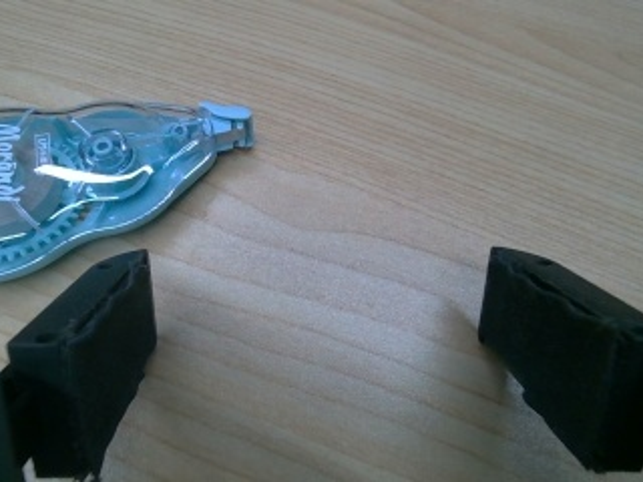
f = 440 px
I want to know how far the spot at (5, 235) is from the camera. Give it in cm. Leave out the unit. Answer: 9.9
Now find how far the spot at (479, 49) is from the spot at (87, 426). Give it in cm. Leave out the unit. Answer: 16.5
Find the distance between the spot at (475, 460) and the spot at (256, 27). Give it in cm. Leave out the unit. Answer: 15.1
